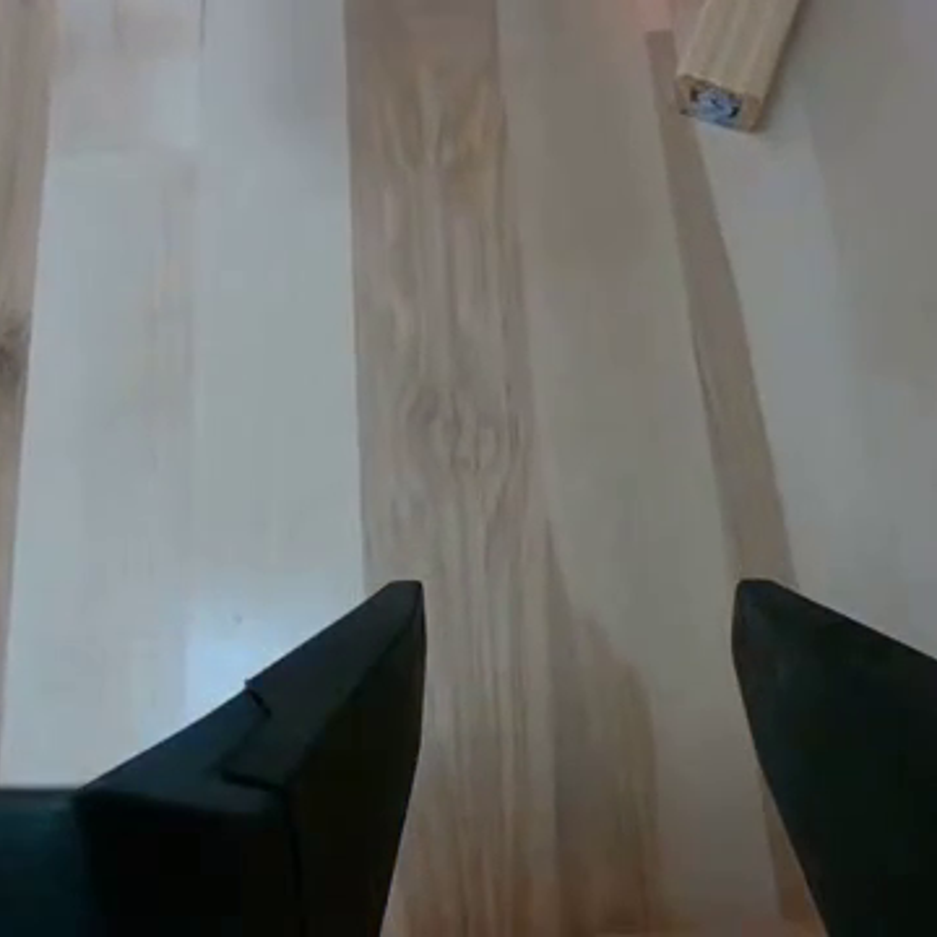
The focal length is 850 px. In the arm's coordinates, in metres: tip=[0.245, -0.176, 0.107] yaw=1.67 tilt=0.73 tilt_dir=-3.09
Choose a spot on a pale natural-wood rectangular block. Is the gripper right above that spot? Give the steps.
Pale natural-wood rectangular block: at (732, 53)
Spot straight below the gripper: (524, 711)
Gap right in the picture ≈ 0.058 m
Gap up in the picture ≈ 0.175 m
Picture right, in the arm's axes = (cos(yaw), sin(yaw)) = (cos(1.67), sin(1.67)) = (-0.099, 0.995)
Picture up, in the arm's axes = (-sin(yaw), cos(yaw)) = (-0.995, -0.099)
Move = gap right · picture right + gap up · picture up = 0.058 · (-0.099, 0.995) + 0.175 · (-0.995, -0.099) = (-0.180, 0.040) m
New position = tip + move = (0.245, -0.176) + (-0.180, 0.040) = (0.065, -0.136) m
Length of the move = √((-0.180)² + 0.040²) = 0.184 m
Lined up (within 0.02 m)? 0.184 ≥ 0.02, so no
